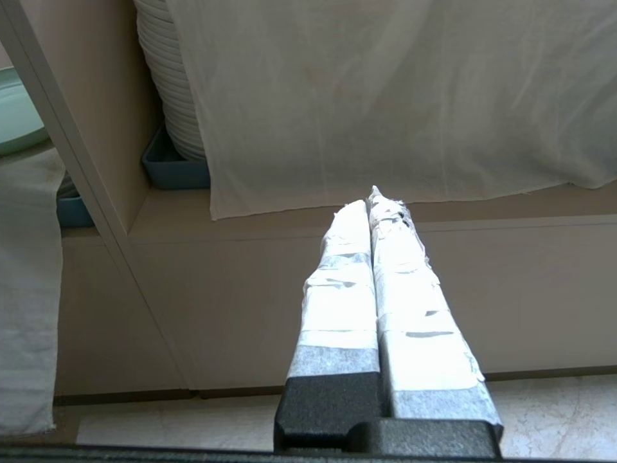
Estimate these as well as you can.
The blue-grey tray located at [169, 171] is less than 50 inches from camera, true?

yes

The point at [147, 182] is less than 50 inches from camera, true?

yes

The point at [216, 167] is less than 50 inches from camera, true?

yes

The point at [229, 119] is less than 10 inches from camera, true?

no

